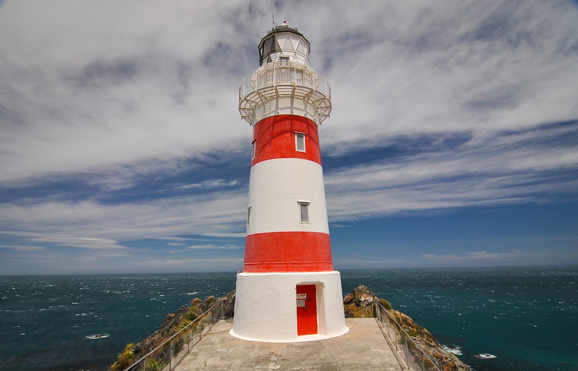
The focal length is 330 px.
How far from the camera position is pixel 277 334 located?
10906 millimetres

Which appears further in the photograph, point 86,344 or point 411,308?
point 411,308

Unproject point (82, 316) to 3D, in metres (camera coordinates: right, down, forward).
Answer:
(-26.50, 16.84, 42.69)

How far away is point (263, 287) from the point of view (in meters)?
11.3

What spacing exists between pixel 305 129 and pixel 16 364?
27.1m

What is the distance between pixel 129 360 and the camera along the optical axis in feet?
60.0

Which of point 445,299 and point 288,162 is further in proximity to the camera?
point 445,299

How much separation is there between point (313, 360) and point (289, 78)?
981 centimetres

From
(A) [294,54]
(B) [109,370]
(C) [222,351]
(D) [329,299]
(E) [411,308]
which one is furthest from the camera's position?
(E) [411,308]

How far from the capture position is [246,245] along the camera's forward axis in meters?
12.8

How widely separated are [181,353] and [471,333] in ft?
99.9

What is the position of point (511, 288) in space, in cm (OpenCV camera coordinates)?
(5220, 2414, 7812)

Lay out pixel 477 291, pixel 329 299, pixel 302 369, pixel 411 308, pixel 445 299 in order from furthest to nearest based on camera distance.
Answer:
pixel 477 291, pixel 445 299, pixel 411 308, pixel 329 299, pixel 302 369

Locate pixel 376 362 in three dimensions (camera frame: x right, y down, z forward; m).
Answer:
(2.31, 4.67, 8.80)

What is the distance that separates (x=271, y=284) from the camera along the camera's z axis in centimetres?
1121

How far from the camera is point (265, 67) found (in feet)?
43.7

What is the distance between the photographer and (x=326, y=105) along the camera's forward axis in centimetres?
1397

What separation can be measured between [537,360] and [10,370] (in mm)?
35886

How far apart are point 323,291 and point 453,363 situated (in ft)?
23.0

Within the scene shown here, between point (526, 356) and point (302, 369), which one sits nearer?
point (302, 369)

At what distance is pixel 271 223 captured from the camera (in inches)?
472

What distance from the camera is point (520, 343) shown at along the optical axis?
2742cm

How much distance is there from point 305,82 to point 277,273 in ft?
24.4
